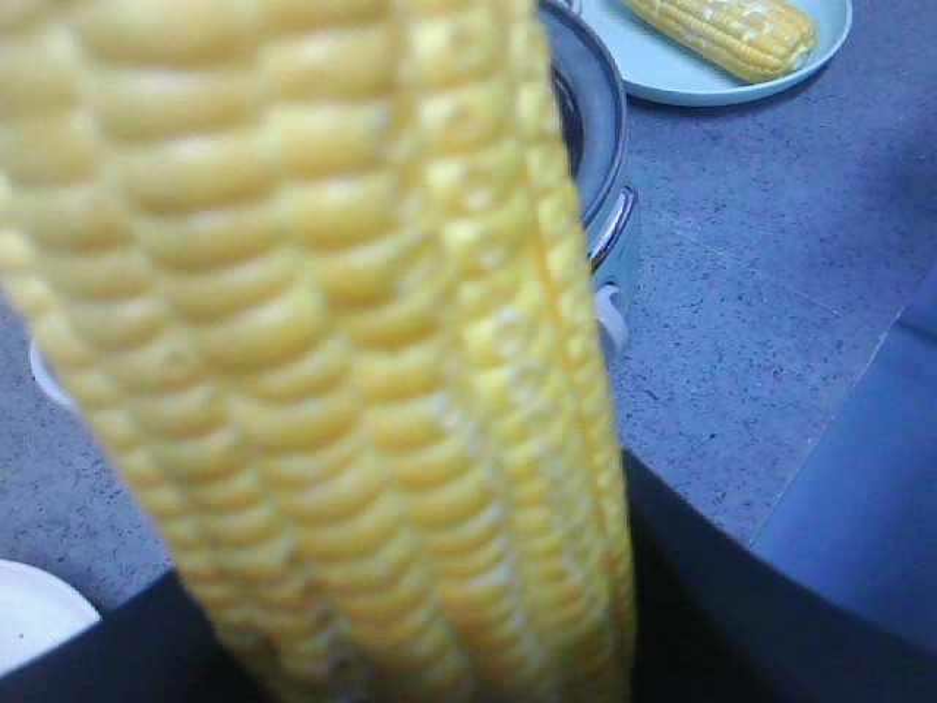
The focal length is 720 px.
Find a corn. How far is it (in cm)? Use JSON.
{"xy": [295, 262], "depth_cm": 5.8}
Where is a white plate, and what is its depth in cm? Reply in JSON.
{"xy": [662, 72], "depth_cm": 49.3}
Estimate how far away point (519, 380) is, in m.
0.070
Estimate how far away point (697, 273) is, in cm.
38.7
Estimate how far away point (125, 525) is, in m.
0.347
